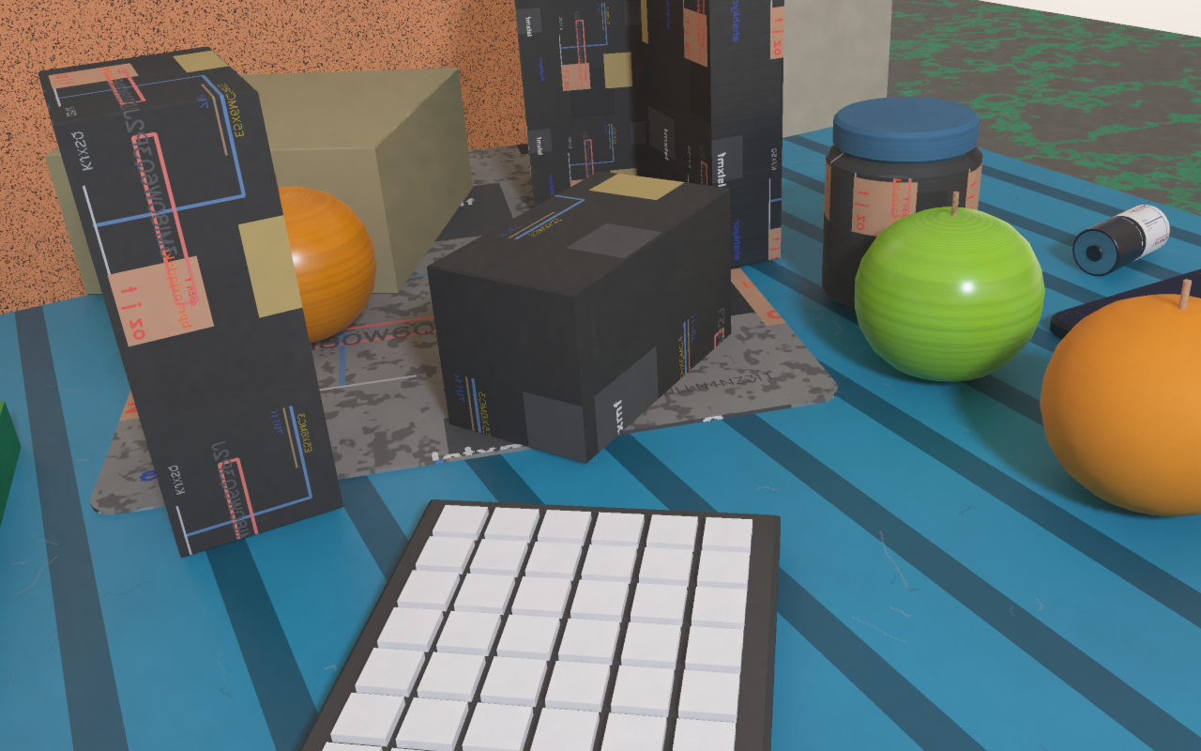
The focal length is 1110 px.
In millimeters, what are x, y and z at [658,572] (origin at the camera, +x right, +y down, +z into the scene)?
(19, 64, 363)

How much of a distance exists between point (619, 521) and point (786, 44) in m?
3.03

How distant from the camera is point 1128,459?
0.37 metres

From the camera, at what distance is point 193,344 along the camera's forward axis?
1.252 feet

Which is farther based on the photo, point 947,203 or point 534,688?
point 947,203

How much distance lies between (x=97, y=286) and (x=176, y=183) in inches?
12.73

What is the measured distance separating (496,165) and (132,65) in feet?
1.40

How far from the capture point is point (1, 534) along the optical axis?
43.7cm

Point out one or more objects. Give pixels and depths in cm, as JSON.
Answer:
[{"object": "battery", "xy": [1120, 240], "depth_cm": 57.2}]

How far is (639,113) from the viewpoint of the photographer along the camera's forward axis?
691 millimetres

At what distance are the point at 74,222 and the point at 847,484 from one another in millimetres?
454

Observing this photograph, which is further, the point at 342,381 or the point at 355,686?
the point at 342,381

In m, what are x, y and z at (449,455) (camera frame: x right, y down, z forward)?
(-0.063, 0.033, 0.464)

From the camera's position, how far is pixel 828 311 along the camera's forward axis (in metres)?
0.57

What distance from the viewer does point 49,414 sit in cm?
52.3

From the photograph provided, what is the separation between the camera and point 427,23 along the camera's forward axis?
1.01 metres

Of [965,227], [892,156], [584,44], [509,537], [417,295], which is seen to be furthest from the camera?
[584,44]

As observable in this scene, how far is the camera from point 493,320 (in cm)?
44.4
